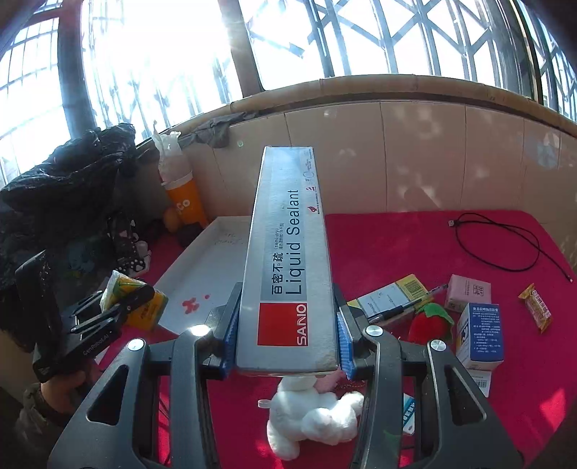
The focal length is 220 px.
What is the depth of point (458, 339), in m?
0.193
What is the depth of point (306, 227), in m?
0.123
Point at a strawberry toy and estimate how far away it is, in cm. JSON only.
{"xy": [431, 323], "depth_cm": 20.1}
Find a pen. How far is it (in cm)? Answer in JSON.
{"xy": [397, 310], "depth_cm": 24.5}
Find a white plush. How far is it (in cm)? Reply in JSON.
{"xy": [310, 415], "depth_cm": 14.7}
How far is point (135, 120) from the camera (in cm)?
70.3
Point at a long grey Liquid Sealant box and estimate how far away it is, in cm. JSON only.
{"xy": [287, 253], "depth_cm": 11.2}
